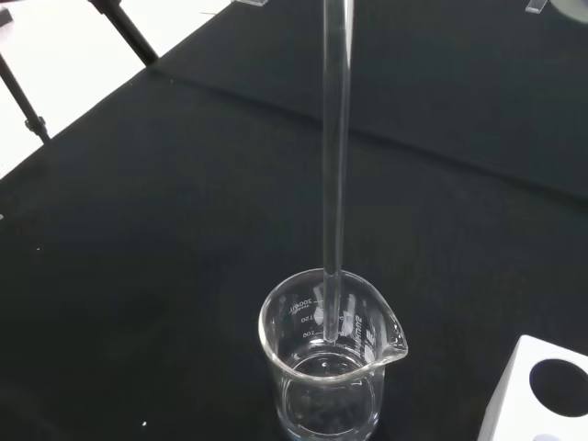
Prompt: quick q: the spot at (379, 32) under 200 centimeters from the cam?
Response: Yes

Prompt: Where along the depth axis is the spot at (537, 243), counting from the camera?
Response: Looks like 43.6 centimeters.

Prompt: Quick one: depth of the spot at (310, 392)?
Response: Looks like 27.9 centimeters.

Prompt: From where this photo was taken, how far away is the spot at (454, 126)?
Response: The depth is 53.8 centimeters.

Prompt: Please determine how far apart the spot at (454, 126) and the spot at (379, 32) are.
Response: About 18.9 centimeters.

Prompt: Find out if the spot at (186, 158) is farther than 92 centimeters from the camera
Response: No

